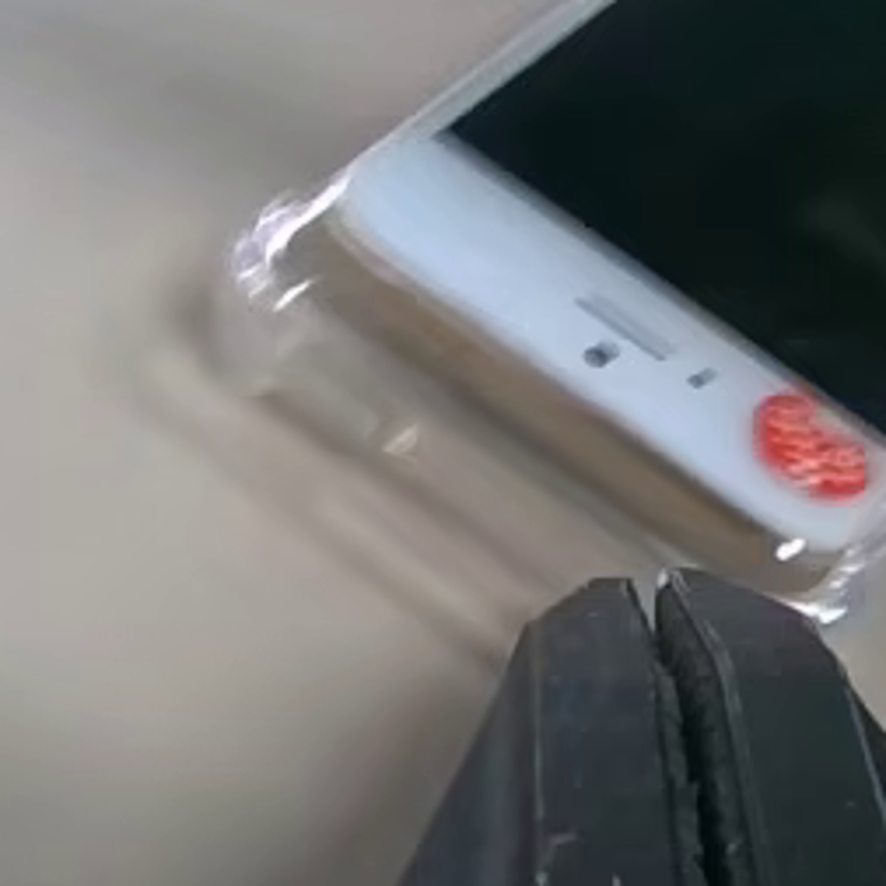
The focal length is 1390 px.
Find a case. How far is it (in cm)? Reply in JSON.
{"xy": [323, 344], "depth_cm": 11.9}
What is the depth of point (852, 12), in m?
0.166
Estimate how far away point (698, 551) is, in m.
0.117
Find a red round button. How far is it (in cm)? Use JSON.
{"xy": [810, 446], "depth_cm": 12.1}
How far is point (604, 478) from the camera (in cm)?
11.9
